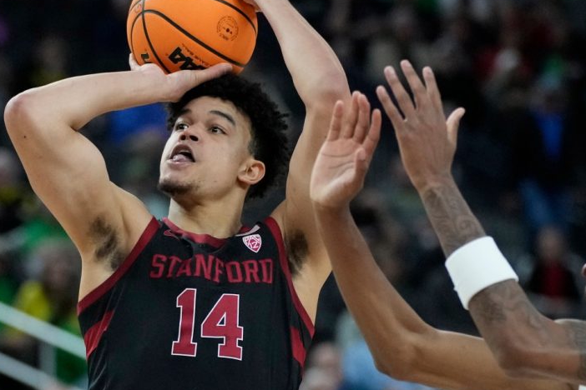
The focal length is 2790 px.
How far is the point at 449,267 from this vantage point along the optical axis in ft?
27.3

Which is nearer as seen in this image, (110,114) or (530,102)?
(110,114)

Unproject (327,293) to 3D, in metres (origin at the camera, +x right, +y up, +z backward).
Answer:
(0.30, -0.87, -24.49)

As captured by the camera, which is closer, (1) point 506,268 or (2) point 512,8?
(1) point 506,268

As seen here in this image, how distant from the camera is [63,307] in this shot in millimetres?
20755

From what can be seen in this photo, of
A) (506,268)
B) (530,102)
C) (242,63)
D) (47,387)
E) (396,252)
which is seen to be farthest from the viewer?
(530,102)

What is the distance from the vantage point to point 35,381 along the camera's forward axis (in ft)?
65.3

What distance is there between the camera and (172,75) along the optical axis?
976cm

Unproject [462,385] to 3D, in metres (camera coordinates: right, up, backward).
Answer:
(0.61, -0.69, -10.03)

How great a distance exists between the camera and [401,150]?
27.3 feet

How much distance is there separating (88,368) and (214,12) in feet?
4.98

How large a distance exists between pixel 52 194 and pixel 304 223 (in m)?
1.13

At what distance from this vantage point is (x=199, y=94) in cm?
1012

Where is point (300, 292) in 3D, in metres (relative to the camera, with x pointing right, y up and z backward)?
(0.02, -0.34, -9.76)

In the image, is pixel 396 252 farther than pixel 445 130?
Yes

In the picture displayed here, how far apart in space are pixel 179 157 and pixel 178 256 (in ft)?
1.54

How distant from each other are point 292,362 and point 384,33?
20.9 meters

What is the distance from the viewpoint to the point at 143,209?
9644 mm

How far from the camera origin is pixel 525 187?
95.6ft

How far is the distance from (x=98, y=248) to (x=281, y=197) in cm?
1312

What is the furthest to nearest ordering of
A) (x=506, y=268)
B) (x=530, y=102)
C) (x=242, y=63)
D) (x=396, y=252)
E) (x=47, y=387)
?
(x=530, y=102) → (x=396, y=252) → (x=47, y=387) → (x=242, y=63) → (x=506, y=268)

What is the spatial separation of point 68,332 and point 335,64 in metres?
10.6

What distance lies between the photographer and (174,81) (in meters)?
9.68
